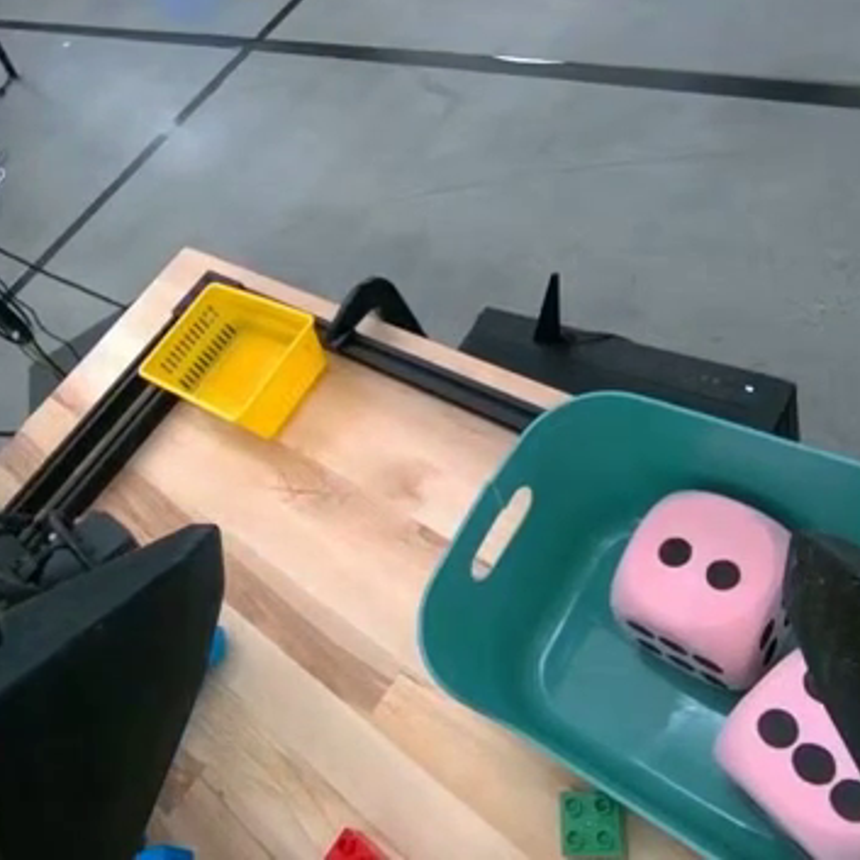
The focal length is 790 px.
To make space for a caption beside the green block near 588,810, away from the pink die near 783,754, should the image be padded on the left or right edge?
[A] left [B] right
[A]
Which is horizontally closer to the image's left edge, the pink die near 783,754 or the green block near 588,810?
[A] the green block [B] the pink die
[A]
